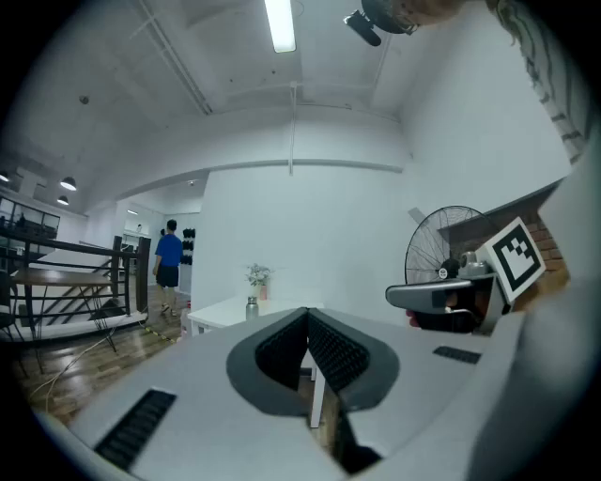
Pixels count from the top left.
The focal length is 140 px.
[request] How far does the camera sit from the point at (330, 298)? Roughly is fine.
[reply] 1.2 m or so.
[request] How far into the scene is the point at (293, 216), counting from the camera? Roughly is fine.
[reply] Roughly 1.3 m.
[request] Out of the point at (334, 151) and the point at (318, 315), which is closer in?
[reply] The point at (318, 315).
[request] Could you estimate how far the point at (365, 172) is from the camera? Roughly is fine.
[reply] The camera is 1.3 m from the point at (365, 172).
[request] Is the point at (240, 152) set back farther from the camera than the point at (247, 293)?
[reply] Yes.
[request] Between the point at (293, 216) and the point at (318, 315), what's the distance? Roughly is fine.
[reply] Around 1.2 m, point to point.
